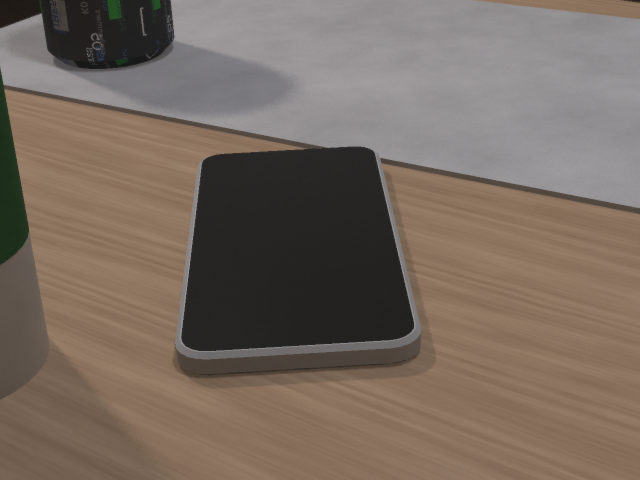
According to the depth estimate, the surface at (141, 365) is 33.6 cm from the camera.
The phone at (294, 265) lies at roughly 37.0 cm from the camera.
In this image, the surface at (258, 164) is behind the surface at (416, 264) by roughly 6.1 cm.
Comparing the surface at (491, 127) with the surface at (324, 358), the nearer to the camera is the surface at (324, 358).
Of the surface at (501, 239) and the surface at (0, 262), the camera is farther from the surface at (501, 239).
